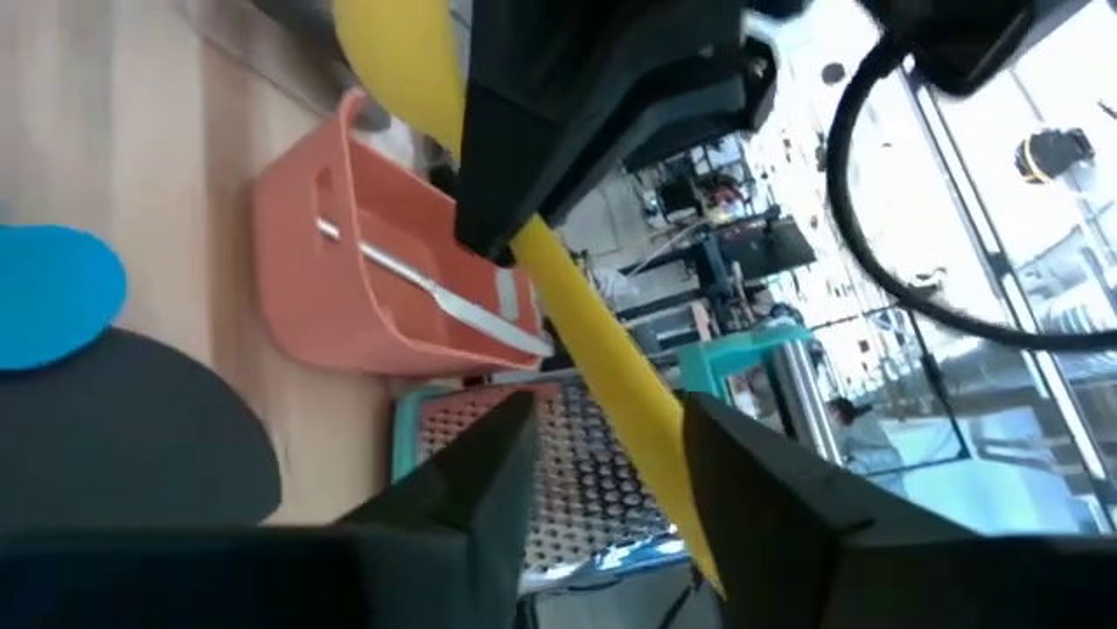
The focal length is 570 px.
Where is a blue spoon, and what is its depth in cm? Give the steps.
Position in the image: (60, 268)
Edge pixels: (62, 228), (62, 357)
Size in the image = 357 - 228 = 129 px
True size ≈ 4.5 cm
Depth = focal length × true size / size in the image = 570 × 4.5 / 129 = 19.9 cm
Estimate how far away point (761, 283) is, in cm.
361.2
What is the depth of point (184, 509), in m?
0.198
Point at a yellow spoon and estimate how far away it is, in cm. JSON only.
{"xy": [393, 32], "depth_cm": 13.9}
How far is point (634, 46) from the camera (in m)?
0.113
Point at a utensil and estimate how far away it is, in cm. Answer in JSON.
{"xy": [486, 322], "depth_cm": 39.6}
